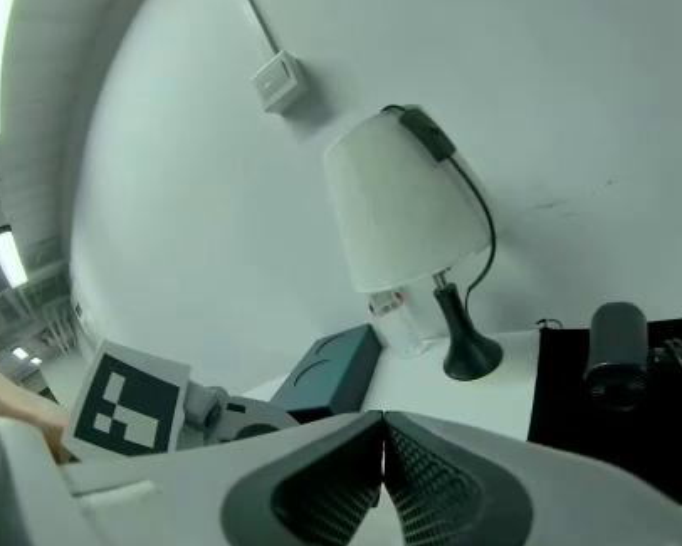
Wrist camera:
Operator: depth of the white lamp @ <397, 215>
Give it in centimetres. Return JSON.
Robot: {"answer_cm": 23.5}
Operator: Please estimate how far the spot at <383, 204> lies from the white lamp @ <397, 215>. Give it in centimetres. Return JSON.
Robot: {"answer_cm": 1.8}
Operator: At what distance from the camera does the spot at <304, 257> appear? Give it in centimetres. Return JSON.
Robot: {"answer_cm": 56.1}
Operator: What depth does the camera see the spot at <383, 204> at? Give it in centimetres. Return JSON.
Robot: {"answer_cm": 24.1}
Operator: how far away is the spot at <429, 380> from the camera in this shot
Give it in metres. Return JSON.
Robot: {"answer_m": 0.371}
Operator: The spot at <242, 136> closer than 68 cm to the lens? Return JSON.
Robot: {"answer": true}
